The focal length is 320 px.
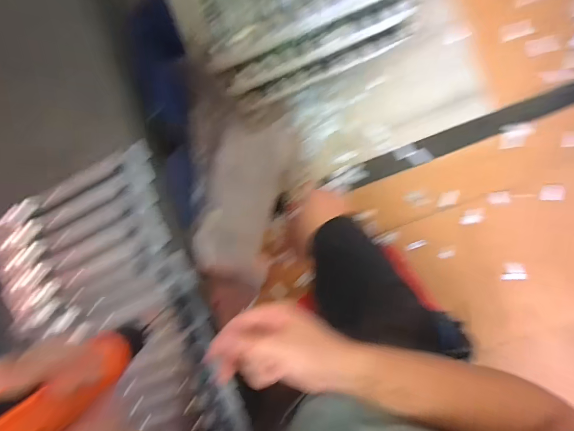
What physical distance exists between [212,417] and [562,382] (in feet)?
3.631

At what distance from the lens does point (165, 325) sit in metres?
0.379

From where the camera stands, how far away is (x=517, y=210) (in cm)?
99.6

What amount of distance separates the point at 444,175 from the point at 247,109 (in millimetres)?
681

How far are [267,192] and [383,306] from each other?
64.4 cm

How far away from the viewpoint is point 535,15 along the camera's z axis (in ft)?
3.244

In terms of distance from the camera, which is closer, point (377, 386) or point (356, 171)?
point (377, 386)

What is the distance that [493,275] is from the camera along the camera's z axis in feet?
3.311

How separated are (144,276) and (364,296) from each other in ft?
1.276

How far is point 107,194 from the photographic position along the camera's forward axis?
1.262 feet

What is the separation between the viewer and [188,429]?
369 mm

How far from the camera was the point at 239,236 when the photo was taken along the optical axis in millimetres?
1120

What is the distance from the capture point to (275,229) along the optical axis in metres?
1.114

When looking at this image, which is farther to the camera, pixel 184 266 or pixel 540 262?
pixel 540 262

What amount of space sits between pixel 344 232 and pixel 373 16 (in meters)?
0.500

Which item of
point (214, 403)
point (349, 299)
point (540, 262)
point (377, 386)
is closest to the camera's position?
point (377, 386)

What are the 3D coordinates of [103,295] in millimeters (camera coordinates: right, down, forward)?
(-213, 94, 378)

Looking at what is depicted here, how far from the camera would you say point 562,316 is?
929 mm

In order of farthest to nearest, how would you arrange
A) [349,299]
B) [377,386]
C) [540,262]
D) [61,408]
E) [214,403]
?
[540,262]
[349,299]
[214,403]
[377,386]
[61,408]

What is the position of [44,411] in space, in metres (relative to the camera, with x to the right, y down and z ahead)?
(-0.149, 0.121, 0.197)

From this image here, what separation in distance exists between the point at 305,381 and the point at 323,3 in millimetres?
695

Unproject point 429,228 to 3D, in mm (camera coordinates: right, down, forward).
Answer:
(475, 44, 1052)

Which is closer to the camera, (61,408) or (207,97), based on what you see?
(61,408)
